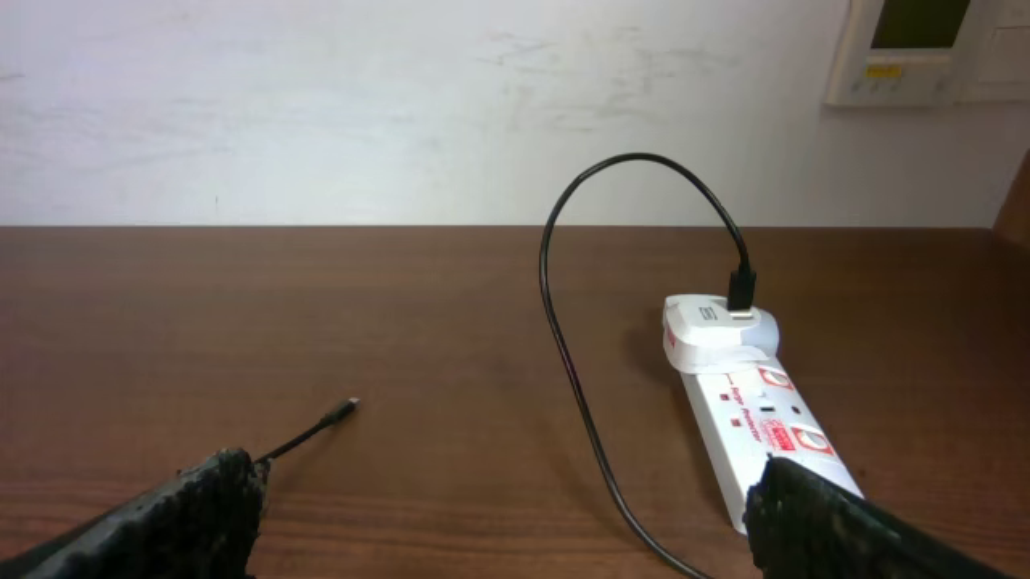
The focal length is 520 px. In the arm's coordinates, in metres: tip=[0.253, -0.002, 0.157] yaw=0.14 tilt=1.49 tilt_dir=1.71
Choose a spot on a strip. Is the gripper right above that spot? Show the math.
Strip: pixel (752, 401)
Spot straight below the gripper: below the image
Gap right in the image ≈ 0.145 m
Gap up in the image ≈ 0.181 m
Image right, in the arm's axes = (cos(yaw), sin(yaw)) = (cos(0.14), sin(0.14)) = (0.990, 0.140)
Image up, in the arm's axes = (-sin(yaw), cos(yaw)) = (-0.140, 0.990)
Move = gap right × image right + gap up × image up = 0.145 × (0.990, 0.140) + 0.181 × (-0.140, 0.990) = (0.118, 0.199) m
New position = tip + move = (0.253, -0.002) + (0.118, 0.199) = (0.371, 0.197) m
Length of the move = √(0.118² + 0.199²) = 0.231 m
Lined up (within 0.02 m)? 0.231 ≥ 0.02, so no
